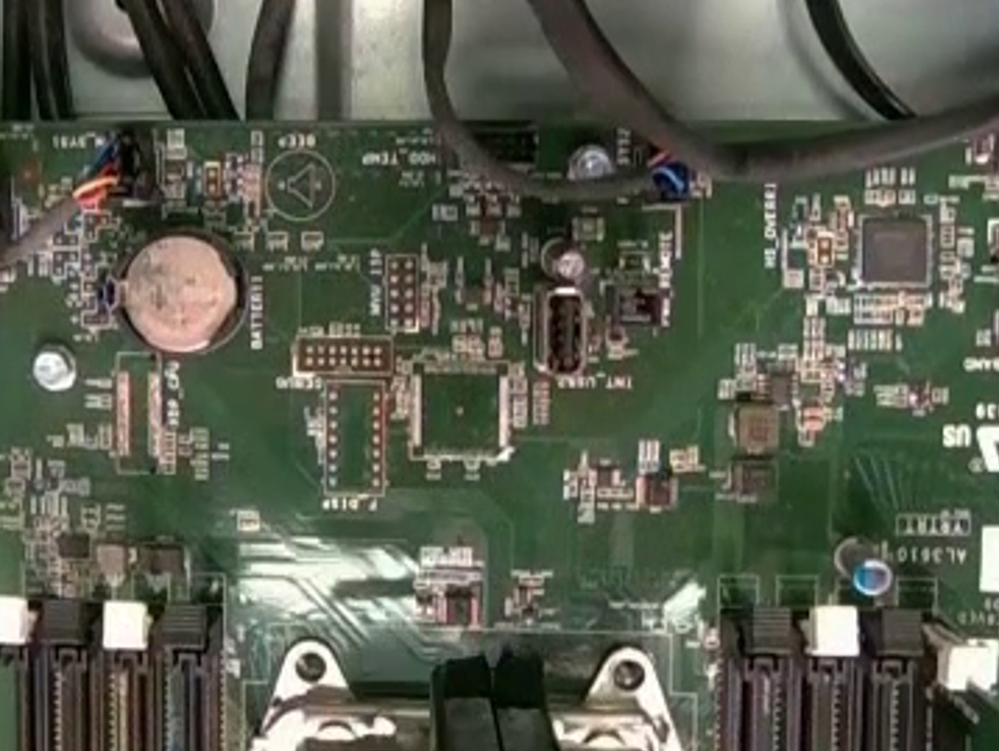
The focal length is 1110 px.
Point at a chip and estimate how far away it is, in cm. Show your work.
Position in the image: (894, 238)
Endpoints: (860, 251), (930, 251)
Size in the image = 930 - 860 = 70 px
Physical size: about 1.2 cm
Depth = focal length * physical size / size in the image = 1110 * 1.2 / 70 = 19.0 cm
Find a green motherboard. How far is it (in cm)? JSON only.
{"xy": [894, 434], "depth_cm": 18.9}
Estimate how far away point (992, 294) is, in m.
0.187
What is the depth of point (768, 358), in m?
0.189
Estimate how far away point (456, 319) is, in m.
0.193
